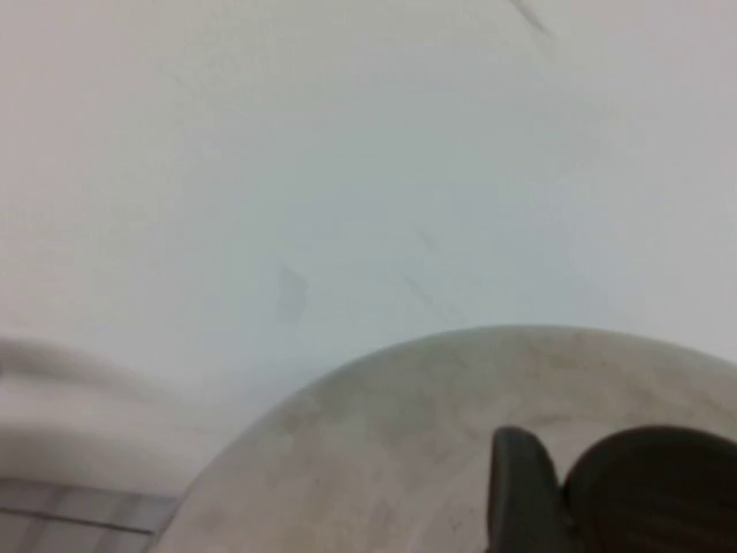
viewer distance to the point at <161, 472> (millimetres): 444
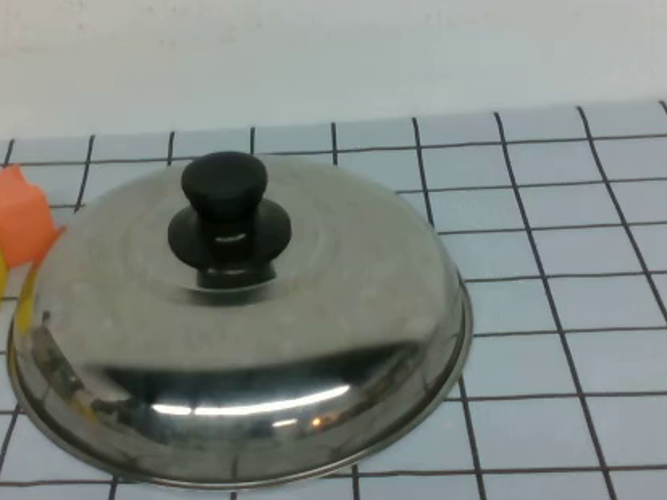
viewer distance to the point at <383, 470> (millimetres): 427
